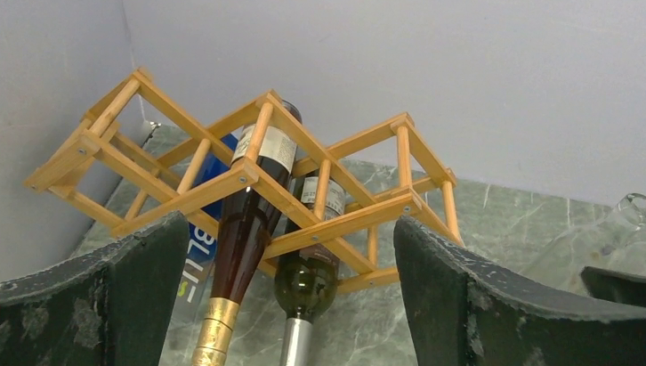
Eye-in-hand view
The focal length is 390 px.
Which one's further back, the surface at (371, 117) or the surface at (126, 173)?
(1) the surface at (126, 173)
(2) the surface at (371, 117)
2

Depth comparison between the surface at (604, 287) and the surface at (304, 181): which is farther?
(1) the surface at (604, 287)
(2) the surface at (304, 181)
2

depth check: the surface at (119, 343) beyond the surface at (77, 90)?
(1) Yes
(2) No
2

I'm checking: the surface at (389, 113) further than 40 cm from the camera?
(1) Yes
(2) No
1

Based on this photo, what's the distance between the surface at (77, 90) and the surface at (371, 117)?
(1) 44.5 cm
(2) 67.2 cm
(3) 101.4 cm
1

